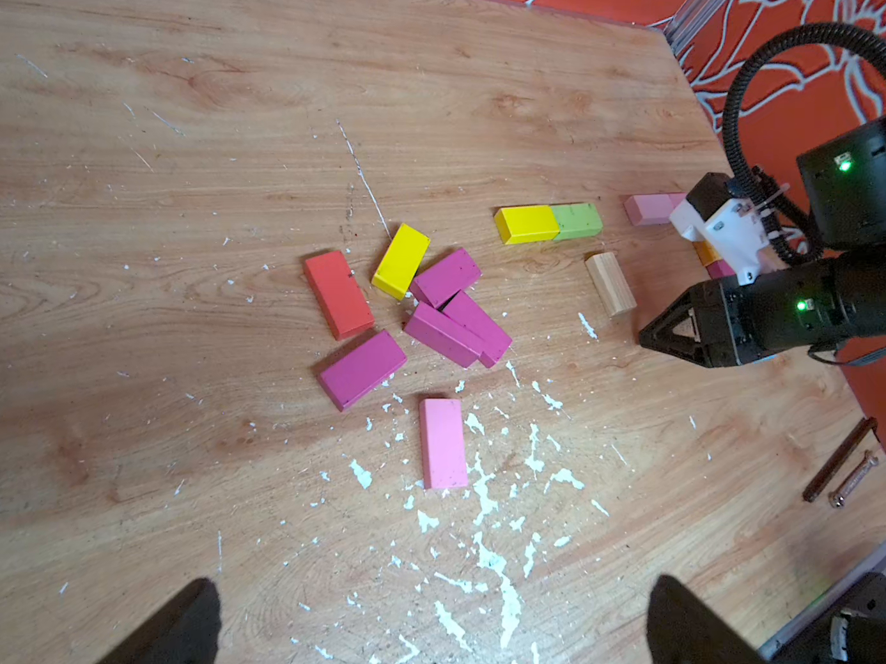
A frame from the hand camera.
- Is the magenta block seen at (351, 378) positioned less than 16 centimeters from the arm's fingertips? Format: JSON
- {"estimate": false}
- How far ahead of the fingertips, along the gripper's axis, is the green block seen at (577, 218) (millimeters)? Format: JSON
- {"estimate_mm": 388}
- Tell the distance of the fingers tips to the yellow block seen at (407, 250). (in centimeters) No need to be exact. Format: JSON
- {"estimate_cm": 29}
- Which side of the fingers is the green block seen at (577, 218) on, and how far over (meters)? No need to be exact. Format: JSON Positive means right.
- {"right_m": 0.15}
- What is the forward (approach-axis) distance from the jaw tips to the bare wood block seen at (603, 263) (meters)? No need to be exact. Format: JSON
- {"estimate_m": 0.37}
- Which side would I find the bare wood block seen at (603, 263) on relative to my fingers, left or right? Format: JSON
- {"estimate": "right"}
